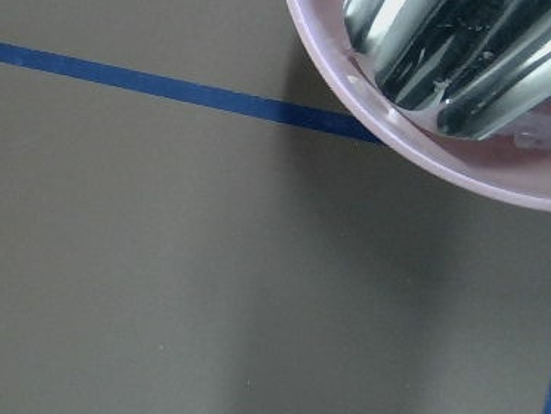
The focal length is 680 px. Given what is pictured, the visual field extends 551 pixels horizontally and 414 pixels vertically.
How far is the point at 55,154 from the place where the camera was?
34.6 centimetres

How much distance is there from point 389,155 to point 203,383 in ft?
0.46

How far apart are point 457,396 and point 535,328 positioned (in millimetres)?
45

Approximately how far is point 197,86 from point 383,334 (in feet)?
0.48

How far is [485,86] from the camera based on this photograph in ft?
0.78

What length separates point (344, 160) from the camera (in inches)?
12.42

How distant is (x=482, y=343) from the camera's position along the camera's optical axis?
306 mm

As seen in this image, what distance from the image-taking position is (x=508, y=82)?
23.5 cm

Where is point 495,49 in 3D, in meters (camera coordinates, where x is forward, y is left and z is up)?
(0.236, -0.076, 0.055)

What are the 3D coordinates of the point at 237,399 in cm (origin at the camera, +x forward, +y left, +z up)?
(33.0, 1.8, -9.1)

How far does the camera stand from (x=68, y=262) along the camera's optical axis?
0.35 meters

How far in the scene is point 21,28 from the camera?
348mm

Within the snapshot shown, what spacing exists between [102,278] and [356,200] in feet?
0.43

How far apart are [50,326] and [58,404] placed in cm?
3.9

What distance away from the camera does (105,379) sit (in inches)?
13.51

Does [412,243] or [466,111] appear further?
[412,243]

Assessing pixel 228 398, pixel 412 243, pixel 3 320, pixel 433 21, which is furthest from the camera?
pixel 3 320

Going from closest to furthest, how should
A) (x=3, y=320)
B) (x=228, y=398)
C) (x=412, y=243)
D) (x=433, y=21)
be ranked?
(x=433, y=21) < (x=412, y=243) < (x=228, y=398) < (x=3, y=320)

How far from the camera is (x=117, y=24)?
13.26 inches

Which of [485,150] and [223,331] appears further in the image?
[223,331]

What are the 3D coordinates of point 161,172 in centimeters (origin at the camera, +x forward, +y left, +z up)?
(33.4, 5.6, 1.7)

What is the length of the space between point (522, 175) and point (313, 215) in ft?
0.34

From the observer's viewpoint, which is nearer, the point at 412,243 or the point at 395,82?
the point at 395,82
